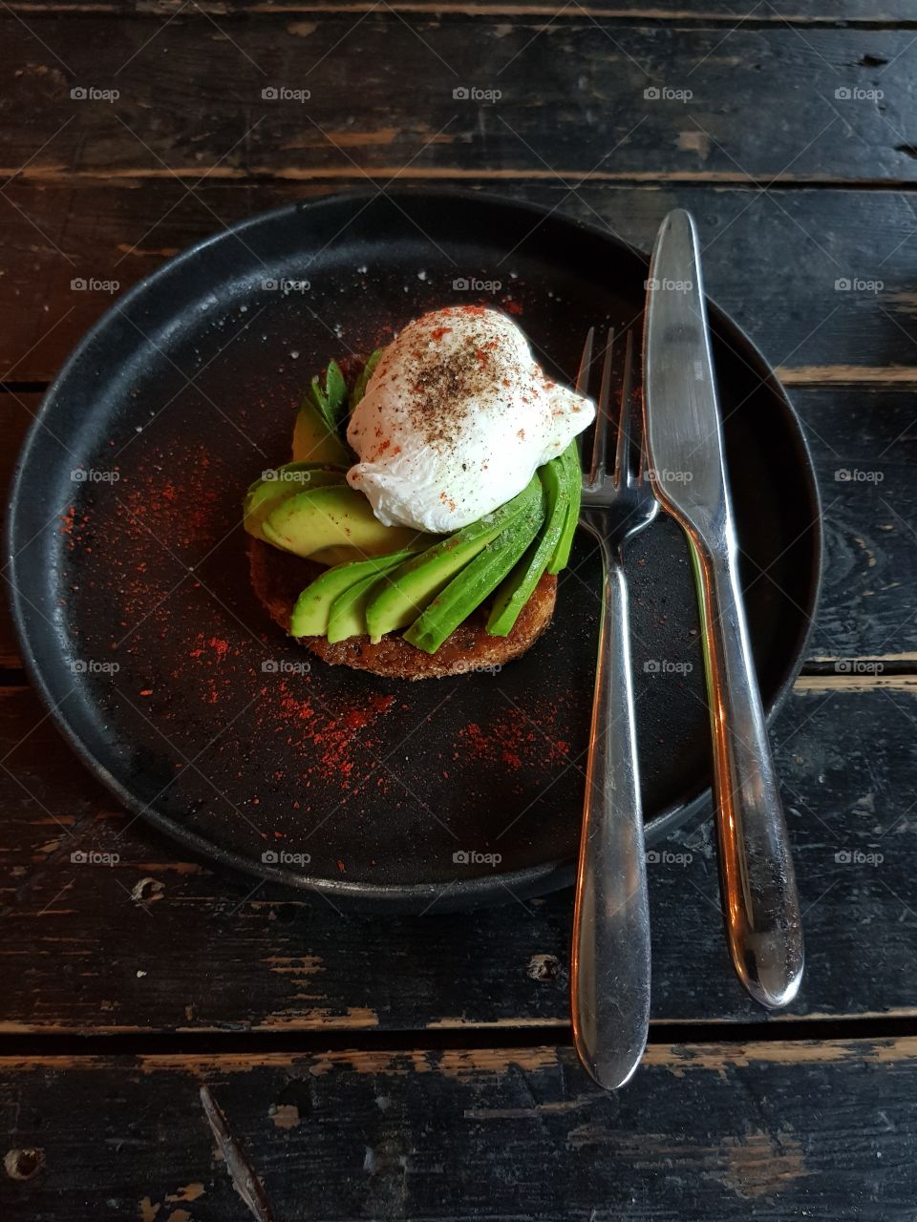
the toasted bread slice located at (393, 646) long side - 7.8 centimetres
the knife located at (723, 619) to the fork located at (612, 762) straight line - 5.0 centimetres
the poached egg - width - 5.3 centimetres
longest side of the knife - 21.1 centimetres
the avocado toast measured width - 8.2 centimetres
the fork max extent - 18.4 centimetres
